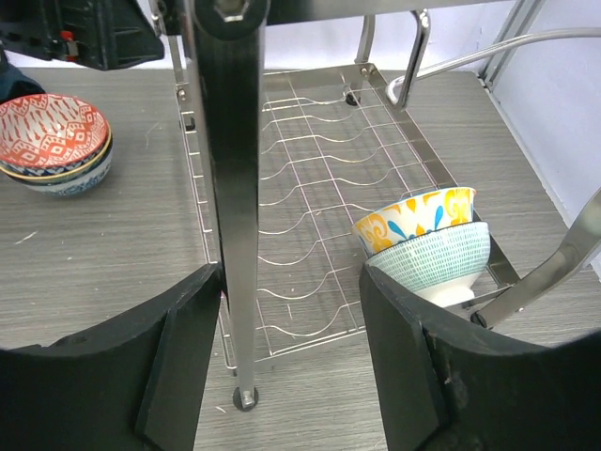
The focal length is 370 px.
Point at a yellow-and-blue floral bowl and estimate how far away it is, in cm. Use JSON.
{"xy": [414, 216], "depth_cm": 30.5}
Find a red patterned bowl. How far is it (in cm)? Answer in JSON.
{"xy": [53, 133], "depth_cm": 44.8}
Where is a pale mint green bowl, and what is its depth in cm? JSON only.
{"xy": [439, 265], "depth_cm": 29.4}
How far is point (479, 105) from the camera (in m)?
0.614
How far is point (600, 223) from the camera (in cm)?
22.6
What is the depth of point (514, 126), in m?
0.658
